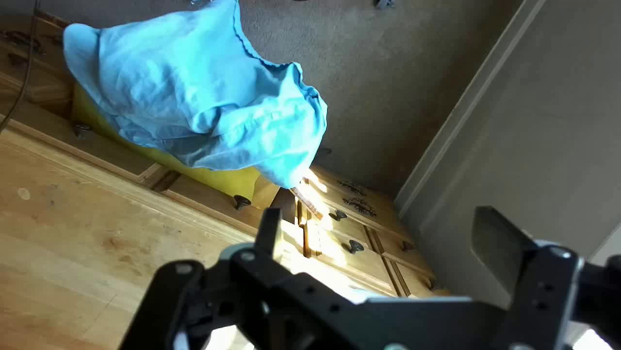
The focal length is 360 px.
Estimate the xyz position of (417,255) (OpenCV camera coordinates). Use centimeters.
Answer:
(25.2, 18.8, 85.3)

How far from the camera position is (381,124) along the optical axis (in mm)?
1219

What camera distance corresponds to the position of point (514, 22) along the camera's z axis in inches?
43.07

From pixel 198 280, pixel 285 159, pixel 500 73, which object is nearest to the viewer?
pixel 198 280

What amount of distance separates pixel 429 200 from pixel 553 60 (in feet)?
1.585

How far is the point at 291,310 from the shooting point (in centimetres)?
8.7

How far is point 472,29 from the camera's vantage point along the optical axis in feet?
3.708

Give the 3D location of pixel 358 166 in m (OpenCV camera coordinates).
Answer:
(0.164, -0.036, 1.264)

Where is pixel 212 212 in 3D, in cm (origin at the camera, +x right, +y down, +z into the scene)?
(-14.9, 5.3, 53.5)

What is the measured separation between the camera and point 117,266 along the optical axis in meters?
0.519

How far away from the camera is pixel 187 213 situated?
1.642 ft

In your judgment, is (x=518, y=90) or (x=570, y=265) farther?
(x=518, y=90)

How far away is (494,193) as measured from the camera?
859mm

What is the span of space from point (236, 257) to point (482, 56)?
126.5cm

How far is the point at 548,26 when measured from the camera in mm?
942

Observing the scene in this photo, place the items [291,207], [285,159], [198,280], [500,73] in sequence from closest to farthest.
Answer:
[198,280] < [285,159] < [291,207] < [500,73]

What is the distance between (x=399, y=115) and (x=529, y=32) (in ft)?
1.397

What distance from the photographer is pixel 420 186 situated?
1.185m

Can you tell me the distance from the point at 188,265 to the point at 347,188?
3.346 ft

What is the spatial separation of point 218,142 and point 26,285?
387mm

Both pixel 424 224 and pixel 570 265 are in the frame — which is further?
pixel 424 224

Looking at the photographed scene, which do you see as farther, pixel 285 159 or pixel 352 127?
pixel 352 127

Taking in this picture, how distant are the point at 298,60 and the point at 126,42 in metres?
0.768
